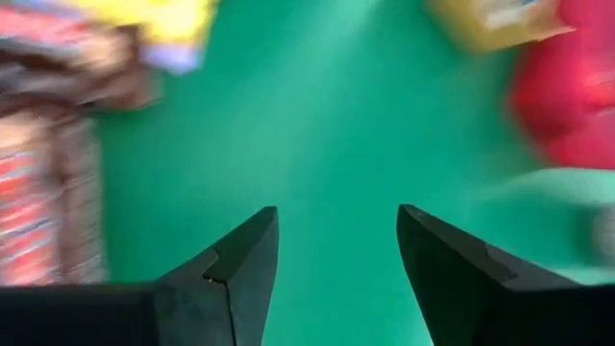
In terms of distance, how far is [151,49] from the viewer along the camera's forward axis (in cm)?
15.2

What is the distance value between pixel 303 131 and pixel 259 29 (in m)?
0.066

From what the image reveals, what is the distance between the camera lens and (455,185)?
0.870 ft

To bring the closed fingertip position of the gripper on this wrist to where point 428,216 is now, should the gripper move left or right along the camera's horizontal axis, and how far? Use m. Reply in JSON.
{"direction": "right", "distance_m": 0.026}

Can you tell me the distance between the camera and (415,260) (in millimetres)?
92

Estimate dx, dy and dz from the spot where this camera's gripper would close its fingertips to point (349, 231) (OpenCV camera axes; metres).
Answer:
(0.017, 0.020, 0.097)

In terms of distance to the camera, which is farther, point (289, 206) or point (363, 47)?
point (363, 47)

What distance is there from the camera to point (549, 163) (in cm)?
33.5

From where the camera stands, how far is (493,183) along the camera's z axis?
0.960 feet

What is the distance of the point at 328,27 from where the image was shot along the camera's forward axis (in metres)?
0.213

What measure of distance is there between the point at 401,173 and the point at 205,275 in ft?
0.642

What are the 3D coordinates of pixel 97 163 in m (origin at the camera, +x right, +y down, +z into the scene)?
(-0.095, -0.004, 0.141)

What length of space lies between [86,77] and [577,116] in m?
0.344

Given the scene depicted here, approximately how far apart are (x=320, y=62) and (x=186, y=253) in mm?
142

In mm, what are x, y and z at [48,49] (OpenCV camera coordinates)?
(-98, -47, 118)

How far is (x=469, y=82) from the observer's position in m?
0.287

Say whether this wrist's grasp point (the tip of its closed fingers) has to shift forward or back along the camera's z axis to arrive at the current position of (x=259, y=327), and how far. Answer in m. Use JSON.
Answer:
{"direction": "back", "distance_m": 0.027}

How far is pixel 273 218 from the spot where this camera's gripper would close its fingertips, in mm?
25

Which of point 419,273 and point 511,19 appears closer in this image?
point 419,273

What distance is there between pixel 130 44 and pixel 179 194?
0.237ft

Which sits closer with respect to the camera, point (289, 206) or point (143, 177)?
point (143, 177)

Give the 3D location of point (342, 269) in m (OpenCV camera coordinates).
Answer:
(0.023, 0.062, 0.201)

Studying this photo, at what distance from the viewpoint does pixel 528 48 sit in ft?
1.068

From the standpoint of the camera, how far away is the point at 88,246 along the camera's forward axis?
130 millimetres

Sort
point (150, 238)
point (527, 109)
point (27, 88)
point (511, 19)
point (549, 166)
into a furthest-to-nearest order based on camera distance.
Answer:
1. point (549, 166)
2. point (527, 109)
3. point (511, 19)
4. point (150, 238)
5. point (27, 88)

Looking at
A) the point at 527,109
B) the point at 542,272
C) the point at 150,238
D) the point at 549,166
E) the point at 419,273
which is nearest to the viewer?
the point at 542,272
